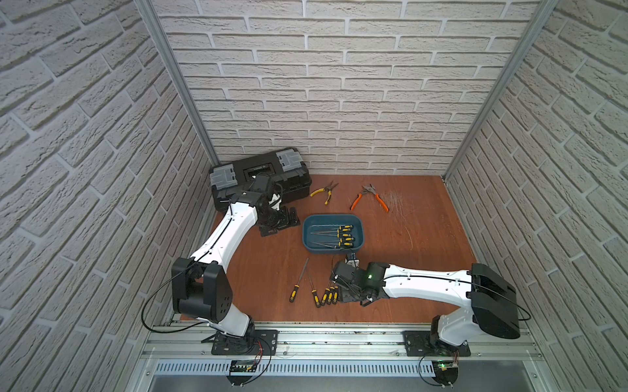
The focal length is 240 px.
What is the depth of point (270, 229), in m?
0.76
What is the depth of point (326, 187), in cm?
116.9
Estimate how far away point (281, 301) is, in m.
0.84
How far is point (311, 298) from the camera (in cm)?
84.4
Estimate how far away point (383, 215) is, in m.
1.08
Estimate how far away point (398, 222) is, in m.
1.05
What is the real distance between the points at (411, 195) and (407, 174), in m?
0.15
